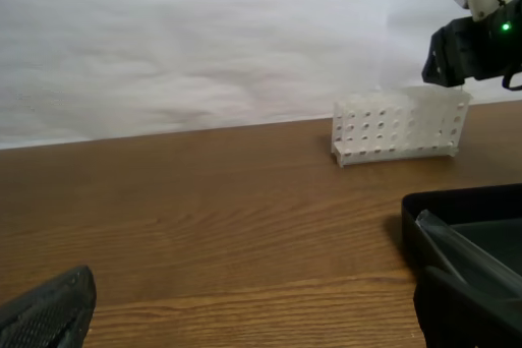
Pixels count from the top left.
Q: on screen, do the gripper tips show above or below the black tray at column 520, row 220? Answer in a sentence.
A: The gripper tips appear below the black tray at column 520, row 220 in the picture.
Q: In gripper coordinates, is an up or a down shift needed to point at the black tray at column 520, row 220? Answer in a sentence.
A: Move the gripper down.
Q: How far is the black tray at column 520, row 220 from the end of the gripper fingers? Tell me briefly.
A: Approximately 0.398 m.
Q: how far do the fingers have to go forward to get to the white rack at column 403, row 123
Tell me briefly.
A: 0.383 m along the approach axis.
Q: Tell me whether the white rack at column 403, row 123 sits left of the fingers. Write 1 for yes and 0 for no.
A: 0
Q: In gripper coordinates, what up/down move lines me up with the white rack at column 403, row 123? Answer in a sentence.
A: The gripper should go 0.080 m down.
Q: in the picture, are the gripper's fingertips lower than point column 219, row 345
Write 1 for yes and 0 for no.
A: 0.
